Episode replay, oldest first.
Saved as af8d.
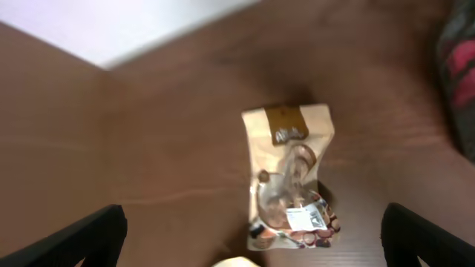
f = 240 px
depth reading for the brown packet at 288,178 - 0.375 meters
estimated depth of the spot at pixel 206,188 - 0.459 meters
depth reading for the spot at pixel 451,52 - 0.306 meters
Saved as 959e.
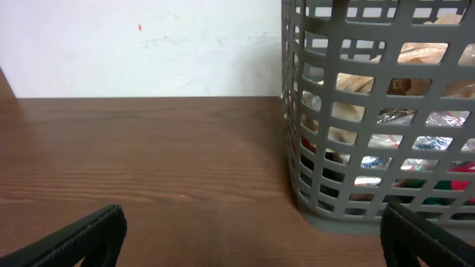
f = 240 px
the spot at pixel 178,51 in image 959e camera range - 0.565 meters
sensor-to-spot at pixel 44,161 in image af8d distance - 0.456 meters
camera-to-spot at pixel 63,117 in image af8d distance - 0.505 meters
